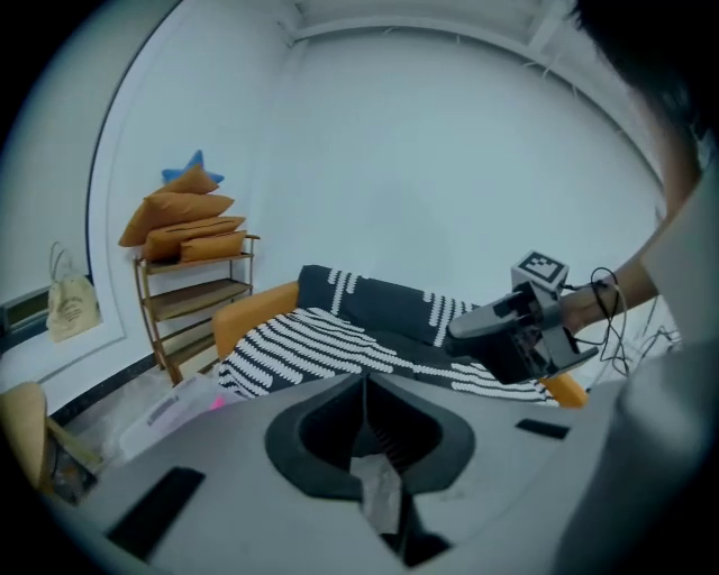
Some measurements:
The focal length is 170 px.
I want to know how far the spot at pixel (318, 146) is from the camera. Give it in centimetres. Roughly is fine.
Roughly 92 cm from the viewpoint.
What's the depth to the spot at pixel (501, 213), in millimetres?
Estimated at 809 mm.
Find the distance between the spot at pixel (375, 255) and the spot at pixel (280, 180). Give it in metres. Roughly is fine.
Straight line: 0.89 m.
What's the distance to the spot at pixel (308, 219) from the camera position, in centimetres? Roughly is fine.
About 106 cm.
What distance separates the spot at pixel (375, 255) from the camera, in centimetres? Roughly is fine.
It's about 103 cm away.
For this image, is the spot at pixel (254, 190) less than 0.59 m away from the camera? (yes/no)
no
